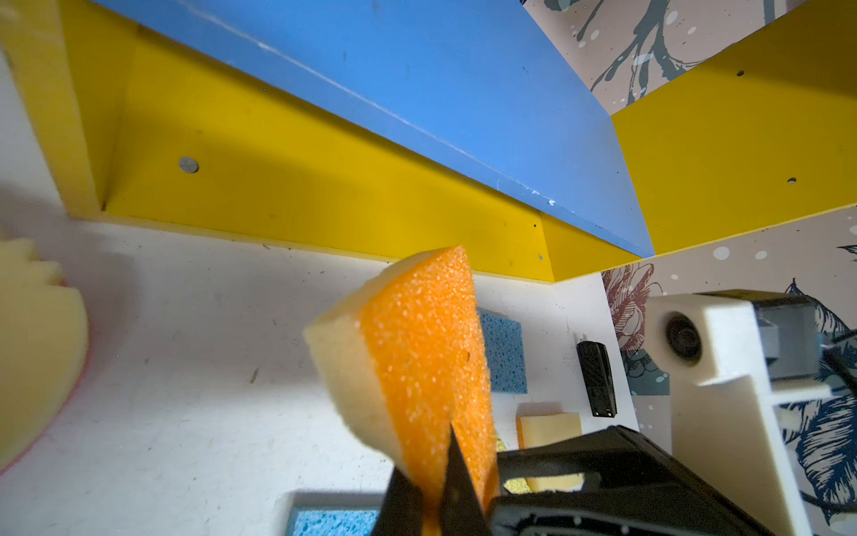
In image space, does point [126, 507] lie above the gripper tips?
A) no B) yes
A
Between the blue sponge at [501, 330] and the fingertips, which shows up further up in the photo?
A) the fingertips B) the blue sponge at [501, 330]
B
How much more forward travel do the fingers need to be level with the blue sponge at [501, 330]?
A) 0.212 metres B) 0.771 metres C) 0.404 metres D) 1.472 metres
A
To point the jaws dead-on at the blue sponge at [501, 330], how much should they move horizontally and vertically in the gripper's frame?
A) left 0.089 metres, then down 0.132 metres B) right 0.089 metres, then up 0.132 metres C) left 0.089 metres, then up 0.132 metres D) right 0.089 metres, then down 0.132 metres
D
